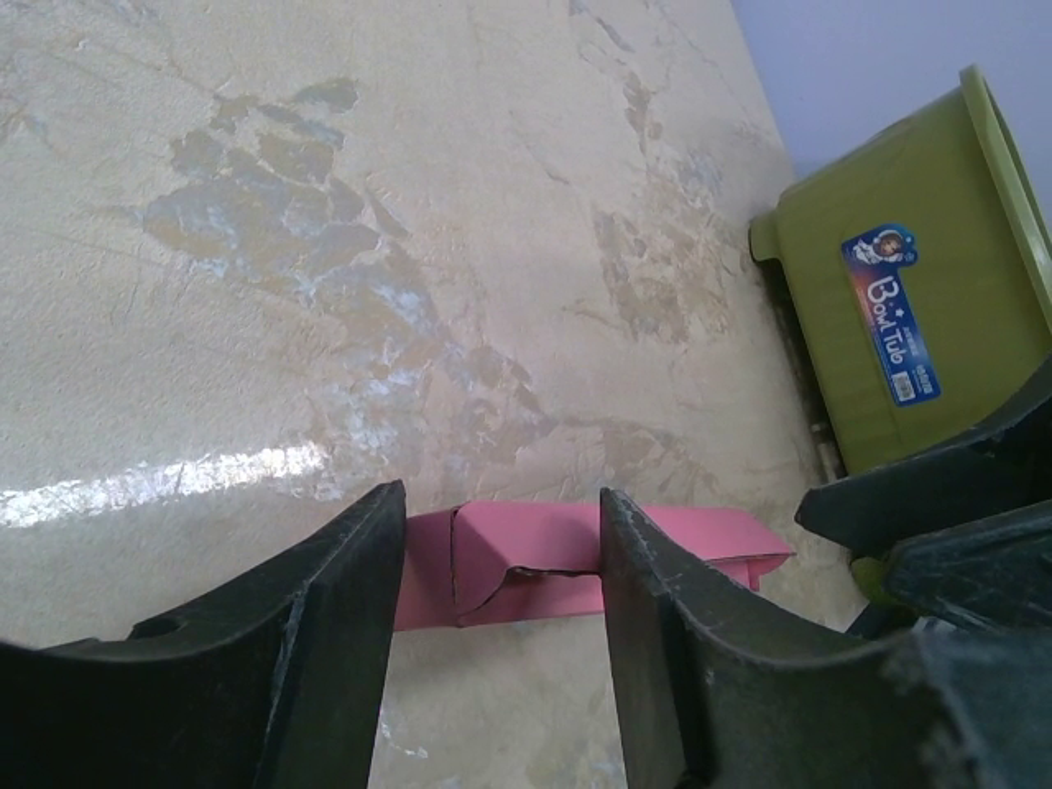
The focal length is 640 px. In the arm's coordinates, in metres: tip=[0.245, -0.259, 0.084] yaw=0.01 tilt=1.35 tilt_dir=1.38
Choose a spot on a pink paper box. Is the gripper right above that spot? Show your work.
Pink paper box: pixel (487, 562)
Going straight down, the gripper lands at: (501, 505)
Offset right in the image ≈ -0.006 m
Offset up in the image ≈ -0.014 m
Image right, in the arm's axes = (cos(yaw), sin(yaw)) = (cos(0.01), sin(0.01)) = (1.000, 0.010)
Image up, in the arm's axes = (-sin(yaw), cos(yaw)) = (-0.010, 1.000)
Move = offset right × image right + offset up × image up = -0.006 × (1.000, 0.010) + (-0.014) × (-0.010, 1.000) = (-0.006, -0.014) m
Goal = tip + move = (0.245, -0.259) + (-0.006, -0.014) = (0.239, -0.273) m
Length of the move = √((-0.006)² + (-0.014)²) = 0.015 m
Lined up (within 0.02 m)? 0.015 < 0.02, so yes
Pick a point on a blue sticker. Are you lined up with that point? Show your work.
Blue sticker: pixel (875, 255)
Going straight down, the gripper lands at: (501, 505)
Offset right in the image ≈ 0.315 m
Offset up in the image ≈ 0.229 m
Image right, in the arm's axes = (cos(yaw), sin(yaw)) = (cos(0.01), sin(0.01)) = (1.000, 0.010)
Image up, in the arm's axes = (-sin(yaw), cos(yaw)) = (-0.010, 1.000)
Move = offset right × image right + offset up × image up = 0.315 × (1.000, 0.010) + 0.229 × (-0.010, 1.000) = (0.313, 0.232) m
Goal = tip + move = (0.245, -0.259) + (0.313, 0.232) = (0.558, -0.027) m
Length of the move = √(0.313² + 0.232²) = 0.390 m
Lined up (within 0.02 m)? 0.390 ≥ 0.02, so no
